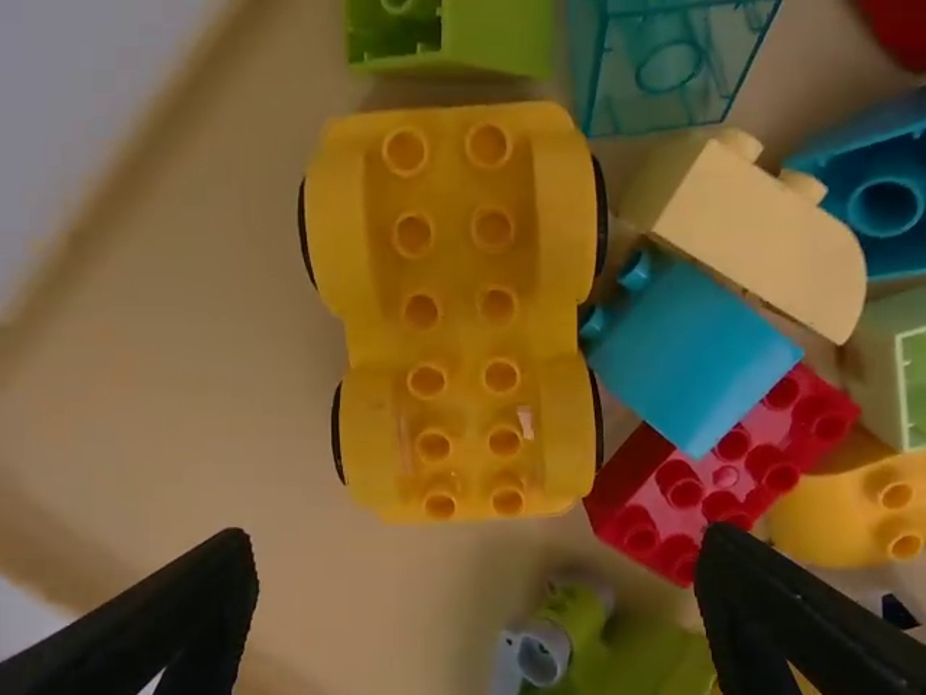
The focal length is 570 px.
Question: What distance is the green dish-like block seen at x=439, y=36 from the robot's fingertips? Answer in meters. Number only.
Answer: 0.096

